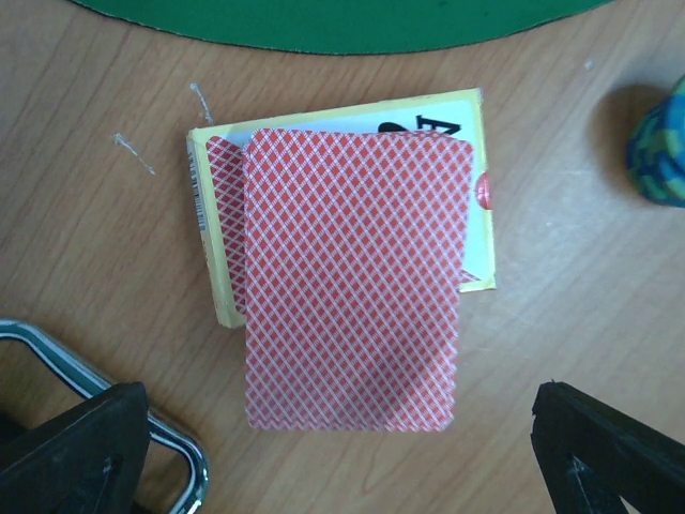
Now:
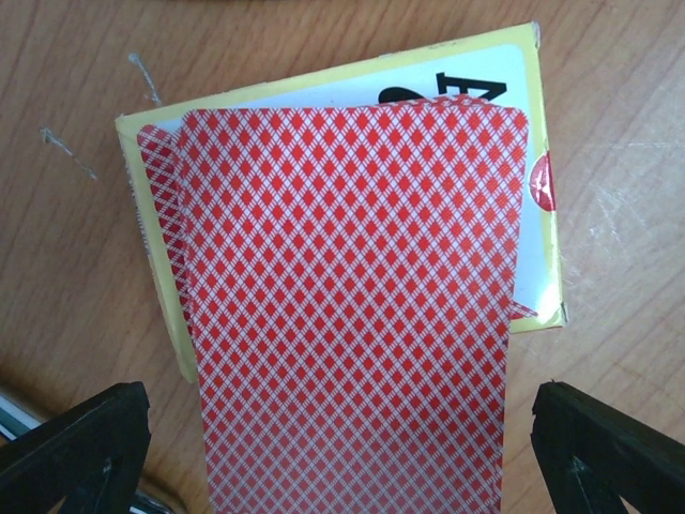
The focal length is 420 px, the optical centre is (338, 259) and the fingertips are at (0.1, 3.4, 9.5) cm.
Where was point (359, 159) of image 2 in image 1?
[368, 166]
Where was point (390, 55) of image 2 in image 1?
[386, 101]
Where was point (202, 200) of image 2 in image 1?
[261, 189]
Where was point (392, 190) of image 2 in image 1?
[388, 187]
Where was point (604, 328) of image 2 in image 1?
[525, 298]
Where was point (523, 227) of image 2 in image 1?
[470, 219]
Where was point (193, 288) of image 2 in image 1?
[249, 249]
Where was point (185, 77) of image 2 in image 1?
[232, 103]
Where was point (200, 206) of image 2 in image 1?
[260, 192]
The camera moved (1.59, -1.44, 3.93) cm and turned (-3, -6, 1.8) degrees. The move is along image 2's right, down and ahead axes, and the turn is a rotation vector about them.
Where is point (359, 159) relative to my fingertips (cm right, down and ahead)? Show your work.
In image 1: (368, 166)
Lens distortion: small
Corrected for the turn = (368, 166) rotated by (3, 6, -1.8) degrees = (410, 140)
Disparity in x = 410 - 359 = 51 px
Pixels from centre = 410 - 338 = 72 px
Depth = (focal length · move right - pixels from centre · move ahead) / disparity = (420 · 1.59 - 72 · 3.93) / 51 = (667.8 - 282.96) / 51 = 384.84 / 51 = 7.5 cm
Right of the camera = (x - centre x) · depth / focal length = (359 - 338) · 7.5 / 420 = 0.4 cm
Down from the camera = (y - centre y) · depth / focal length = (159 - 259) · 7.5 / 420 = -1.8 cm
From the fingertips = (right, down, depth) - fingertips = (0.4, -1.8, 7.5) - (0.1, 3.4, 9.5) = (0.3, -5.2, -2.0) cm
Between the fingers? no
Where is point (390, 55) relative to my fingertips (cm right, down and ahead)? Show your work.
In image 1: (386, 101)
Lens distortion: small
Corrected for the turn = (386, 101) rotated by (3, 6, -1.8) degrees = (427, 70)
Disparity in x = 427 - 390 = 37 px
Pixels from centre = 427 - 338 = 89 px
Depth = (focal length · move right - pixels from centre · move ahead) / disparity = (420 · 1.59 - 89 · 3.93) / 37 = (667.8 - 349.77) / 37 = 318.03 / 37 = 8.6 cm
Right of the camera = (x - centre x) · depth / focal length = (390 - 338) · 8.6 / 420 = 1.1 cm
Down from the camera = (y - centre y) · depth / focal length = (55 - 259) · 8.6 / 420 = -4.2 cm
From the fingertips = (right, down, depth) - fingertips = (1.1, -4.2, 8.6) - (0.1, 3.4, 9.5) = (1.0, -7.6, -0.9) cm
Between the fingers? no
